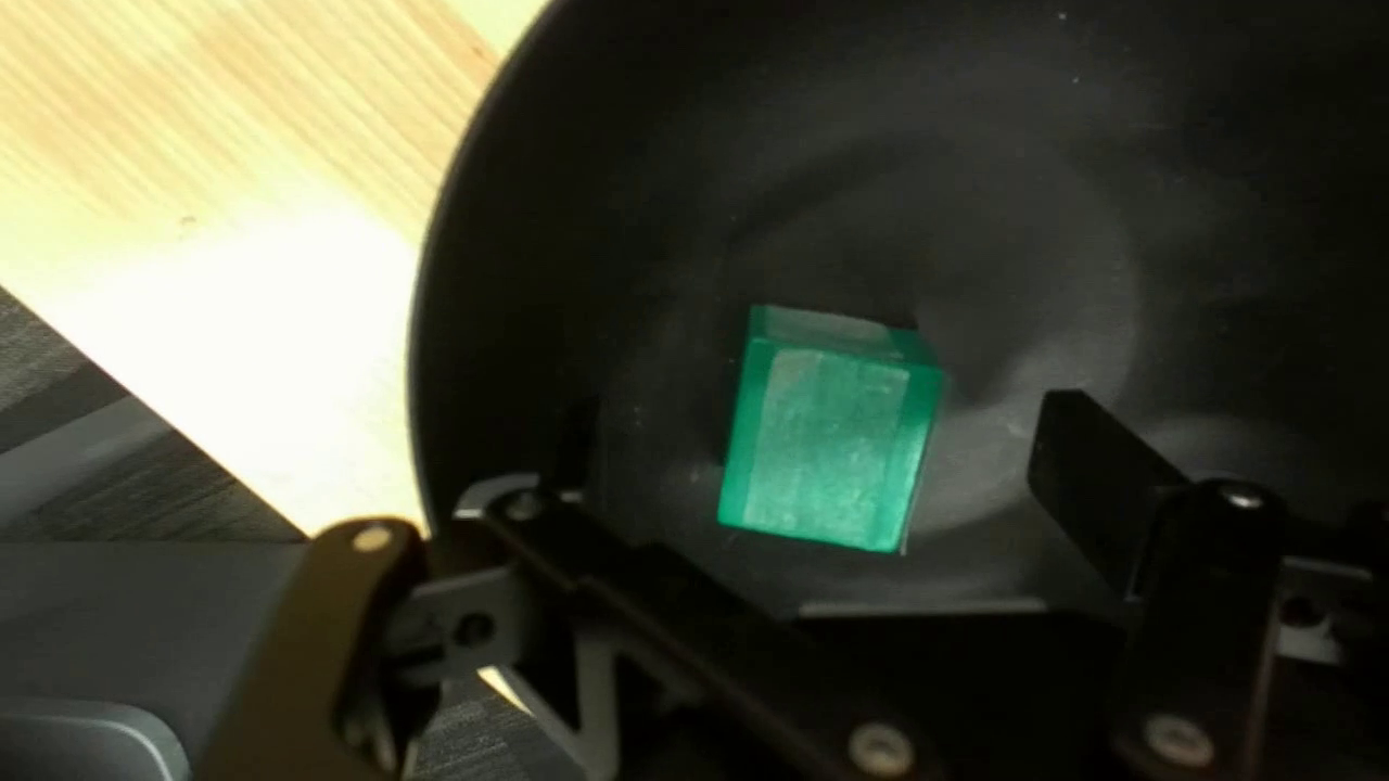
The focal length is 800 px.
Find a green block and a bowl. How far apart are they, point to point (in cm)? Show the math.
Green block: pixel (835, 445), depth ≈ 16.1 cm
Bowl: pixel (608, 163), depth ≈ 15.0 cm
Difference in the image plane ≈ 7.0 cm
Depth difference = 16.1 - 15.0 = 1.1 cm
Total distance = √(difference in the image plane² + depth difference²) = √(7.0² + 1.1²) = 7.1 cm
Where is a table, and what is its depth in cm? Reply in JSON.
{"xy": [240, 120], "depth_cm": 18.6}
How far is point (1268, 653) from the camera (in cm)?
8.1
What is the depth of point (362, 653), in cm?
8.6
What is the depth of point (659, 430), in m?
0.186
